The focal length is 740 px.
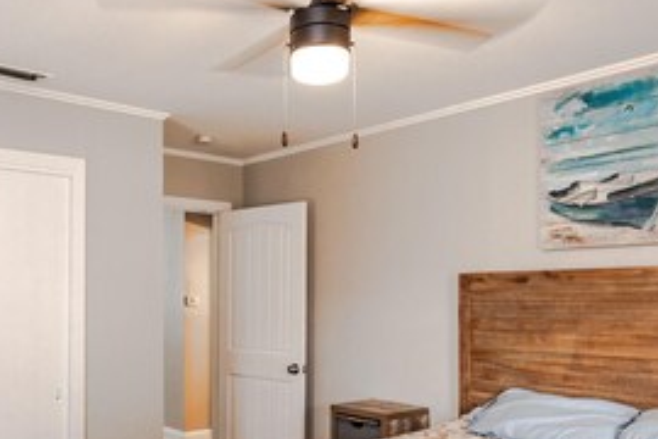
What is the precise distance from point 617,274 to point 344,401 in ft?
6.08

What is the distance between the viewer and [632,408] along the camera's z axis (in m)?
3.37

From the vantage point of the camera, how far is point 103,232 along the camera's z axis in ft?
12.7

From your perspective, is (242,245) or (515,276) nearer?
(515,276)

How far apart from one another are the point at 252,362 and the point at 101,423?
1.50 metres

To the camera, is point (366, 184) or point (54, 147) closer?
point (54, 147)

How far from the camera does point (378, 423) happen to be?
3967mm

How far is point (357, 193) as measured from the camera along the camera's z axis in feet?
15.7

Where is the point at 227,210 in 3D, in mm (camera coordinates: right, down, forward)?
(-765, -51, 5445)

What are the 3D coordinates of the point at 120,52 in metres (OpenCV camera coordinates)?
(-0.91, -0.71, 3.20)

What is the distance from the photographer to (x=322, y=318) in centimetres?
492

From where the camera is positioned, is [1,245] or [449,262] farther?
[449,262]

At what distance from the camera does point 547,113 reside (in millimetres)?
3935

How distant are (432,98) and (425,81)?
0.31 metres

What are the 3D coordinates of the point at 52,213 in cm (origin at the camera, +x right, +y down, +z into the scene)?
(-144, -4, 370)

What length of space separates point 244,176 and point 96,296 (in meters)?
2.02

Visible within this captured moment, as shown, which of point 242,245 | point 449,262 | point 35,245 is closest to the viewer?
point 35,245

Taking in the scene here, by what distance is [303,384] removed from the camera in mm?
4785

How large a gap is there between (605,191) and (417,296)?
1.15m

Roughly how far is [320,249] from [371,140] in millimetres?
779

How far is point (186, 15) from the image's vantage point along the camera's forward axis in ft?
9.34

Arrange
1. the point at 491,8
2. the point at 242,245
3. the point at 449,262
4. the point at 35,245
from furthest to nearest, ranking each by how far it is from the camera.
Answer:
the point at 242,245, the point at 449,262, the point at 35,245, the point at 491,8

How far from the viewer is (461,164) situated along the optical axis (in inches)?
168
